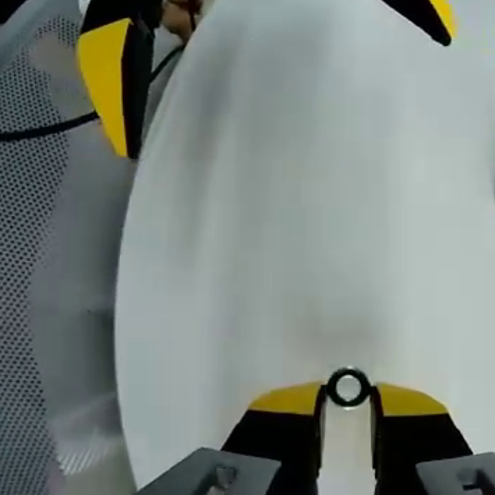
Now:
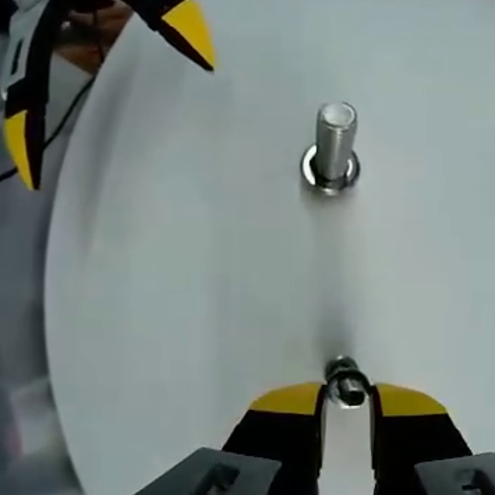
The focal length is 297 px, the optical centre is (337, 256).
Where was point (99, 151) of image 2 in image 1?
[207, 127]
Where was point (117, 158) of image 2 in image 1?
[240, 139]
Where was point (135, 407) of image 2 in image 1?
hidden
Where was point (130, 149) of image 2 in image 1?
[260, 131]
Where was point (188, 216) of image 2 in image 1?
[367, 230]
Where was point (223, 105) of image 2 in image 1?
[389, 98]
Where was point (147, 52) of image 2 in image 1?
[258, 22]
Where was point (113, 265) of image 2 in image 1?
[244, 285]
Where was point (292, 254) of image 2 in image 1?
[492, 287]
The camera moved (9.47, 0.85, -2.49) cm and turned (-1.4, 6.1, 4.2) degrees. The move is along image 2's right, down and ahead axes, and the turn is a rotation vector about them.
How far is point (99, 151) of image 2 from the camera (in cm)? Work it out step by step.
Same point in image 1: (207, 127)
Lens distortion: too large to triangulate
Estimated depth ≈ 18.0 cm
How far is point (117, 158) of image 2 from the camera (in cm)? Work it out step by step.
Same point in image 1: (240, 139)
Lens distortion: too large to triangulate
Estimated depth ≈ 17.9 cm
